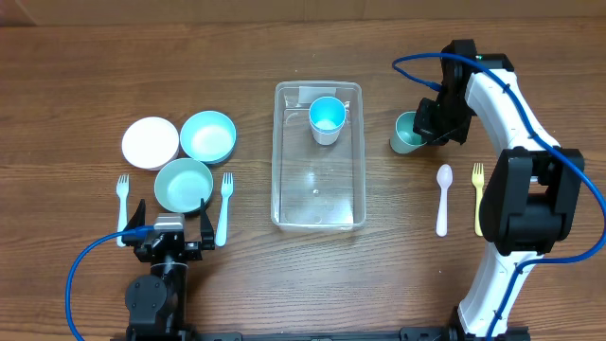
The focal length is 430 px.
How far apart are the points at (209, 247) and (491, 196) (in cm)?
46.1
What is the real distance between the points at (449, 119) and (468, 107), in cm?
5.6
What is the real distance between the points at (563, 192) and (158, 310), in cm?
53.3
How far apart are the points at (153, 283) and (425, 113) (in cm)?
56.7
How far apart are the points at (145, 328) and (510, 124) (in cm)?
55.0
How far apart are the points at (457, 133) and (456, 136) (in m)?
0.009
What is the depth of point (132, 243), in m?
0.706
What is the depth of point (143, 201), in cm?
73.9
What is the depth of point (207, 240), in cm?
71.9
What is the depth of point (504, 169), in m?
0.511
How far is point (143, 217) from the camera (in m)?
0.742
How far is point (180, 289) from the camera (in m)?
0.672
